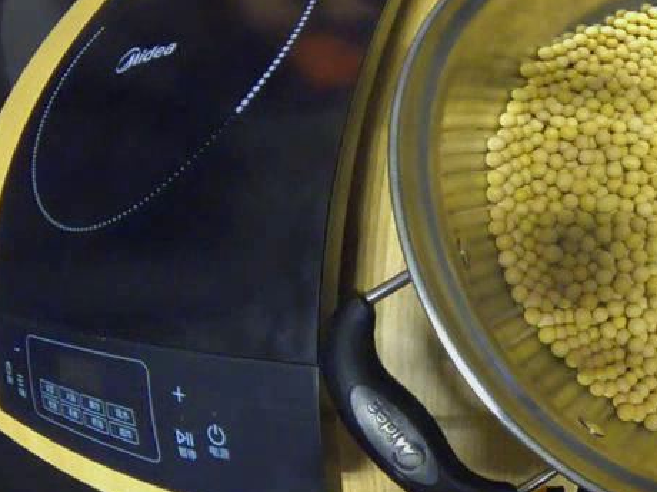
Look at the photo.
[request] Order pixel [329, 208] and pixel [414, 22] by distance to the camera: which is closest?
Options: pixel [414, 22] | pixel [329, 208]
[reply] pixel [329, 208]
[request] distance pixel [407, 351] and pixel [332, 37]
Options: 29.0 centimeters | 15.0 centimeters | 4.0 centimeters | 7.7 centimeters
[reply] 15.0 centimeters
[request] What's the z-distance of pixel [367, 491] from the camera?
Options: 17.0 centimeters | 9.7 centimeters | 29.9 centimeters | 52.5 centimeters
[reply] 17.0 centimeters
